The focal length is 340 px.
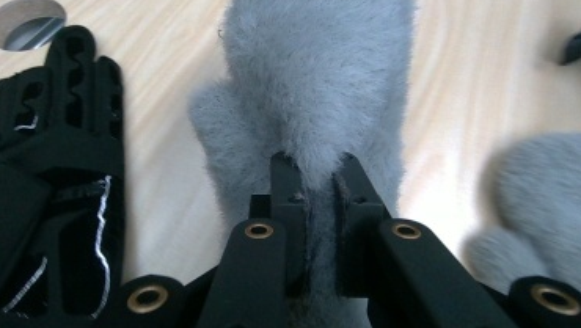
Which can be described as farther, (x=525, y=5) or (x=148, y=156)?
(x=525, y=5)

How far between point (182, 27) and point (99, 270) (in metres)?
0.164

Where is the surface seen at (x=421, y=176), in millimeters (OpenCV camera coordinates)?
(77, 7, 202)

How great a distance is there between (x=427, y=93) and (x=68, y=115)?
221mm

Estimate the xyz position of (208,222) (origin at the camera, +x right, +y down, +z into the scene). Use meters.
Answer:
(-0.043, 0.030, 0.178)

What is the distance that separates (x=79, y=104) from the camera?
18.8cm

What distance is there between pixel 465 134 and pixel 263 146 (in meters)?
0.145

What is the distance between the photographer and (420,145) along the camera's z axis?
0.211 meters

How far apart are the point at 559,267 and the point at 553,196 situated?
4.2 cm

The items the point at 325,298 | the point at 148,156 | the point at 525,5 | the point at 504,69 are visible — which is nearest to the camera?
the point at 325,298

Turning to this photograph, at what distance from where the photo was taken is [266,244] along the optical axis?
0.229 feet

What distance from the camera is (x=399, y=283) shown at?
0.204ft

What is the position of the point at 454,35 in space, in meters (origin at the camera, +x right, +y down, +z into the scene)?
(0.122, -0.096, 0.253)

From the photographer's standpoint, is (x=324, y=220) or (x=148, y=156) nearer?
(x=324, y=220)

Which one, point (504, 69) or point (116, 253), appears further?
point (504, 69)

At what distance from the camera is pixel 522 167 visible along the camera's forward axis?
211mm

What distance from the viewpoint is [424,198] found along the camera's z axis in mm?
197

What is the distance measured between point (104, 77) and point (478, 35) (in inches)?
10.31

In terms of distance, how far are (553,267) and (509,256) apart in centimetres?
2.3

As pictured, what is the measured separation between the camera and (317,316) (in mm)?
94

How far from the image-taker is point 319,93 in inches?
4.82

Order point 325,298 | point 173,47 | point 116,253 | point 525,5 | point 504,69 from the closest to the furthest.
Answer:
point 325,298
point 116,253
point 173,47
point 504,69
point 525,5

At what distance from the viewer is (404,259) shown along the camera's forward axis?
6.5cm
